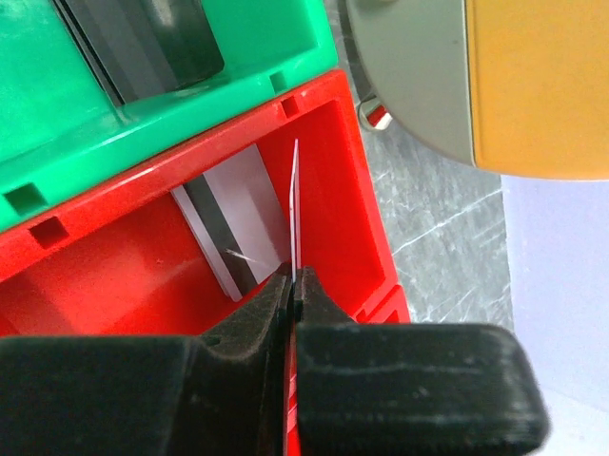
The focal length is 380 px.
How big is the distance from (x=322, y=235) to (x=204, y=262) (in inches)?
2.74

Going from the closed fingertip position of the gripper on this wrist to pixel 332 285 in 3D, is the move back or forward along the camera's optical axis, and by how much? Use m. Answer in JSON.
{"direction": "forward", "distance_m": 0.067}

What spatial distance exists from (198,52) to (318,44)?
0.071 m

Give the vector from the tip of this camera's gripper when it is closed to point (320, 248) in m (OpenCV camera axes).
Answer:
(0.008, -0.003, 0.082)

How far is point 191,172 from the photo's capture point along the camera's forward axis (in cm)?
11.9

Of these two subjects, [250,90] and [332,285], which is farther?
[332,285]

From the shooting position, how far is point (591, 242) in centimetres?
45.7

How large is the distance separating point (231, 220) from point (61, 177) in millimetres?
120

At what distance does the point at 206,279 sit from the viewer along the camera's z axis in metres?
0.214

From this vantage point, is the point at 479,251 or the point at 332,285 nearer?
the point at 332,285

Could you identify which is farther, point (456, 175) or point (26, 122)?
point (456, 175)

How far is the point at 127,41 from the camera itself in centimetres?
16.5

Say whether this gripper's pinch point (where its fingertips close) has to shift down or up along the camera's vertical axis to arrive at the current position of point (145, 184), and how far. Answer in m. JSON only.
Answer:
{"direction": "up", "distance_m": 0.029}

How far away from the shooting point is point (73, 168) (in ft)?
0.324

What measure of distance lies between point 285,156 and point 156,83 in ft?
0.238

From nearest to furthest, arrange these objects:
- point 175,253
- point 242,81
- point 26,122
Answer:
point 242,81, point 26,122, point 175,253

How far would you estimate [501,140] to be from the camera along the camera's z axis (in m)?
0.202

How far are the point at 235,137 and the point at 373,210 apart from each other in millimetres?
86

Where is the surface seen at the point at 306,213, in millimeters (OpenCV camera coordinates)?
(-3, -7, 221)

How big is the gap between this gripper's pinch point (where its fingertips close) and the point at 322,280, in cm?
7.7

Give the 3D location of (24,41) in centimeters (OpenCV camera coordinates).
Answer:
(-11.4, -7.3, 14.7)

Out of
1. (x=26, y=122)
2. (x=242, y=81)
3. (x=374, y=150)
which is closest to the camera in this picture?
(x=242, y=81)

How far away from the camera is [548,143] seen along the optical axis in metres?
0.187

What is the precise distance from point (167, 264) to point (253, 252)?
0.168 ft

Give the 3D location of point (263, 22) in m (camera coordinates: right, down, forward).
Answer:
(-0.021, -0.089, 0.162)

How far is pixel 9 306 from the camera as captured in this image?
0.509 ft

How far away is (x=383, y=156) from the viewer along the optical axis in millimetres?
312
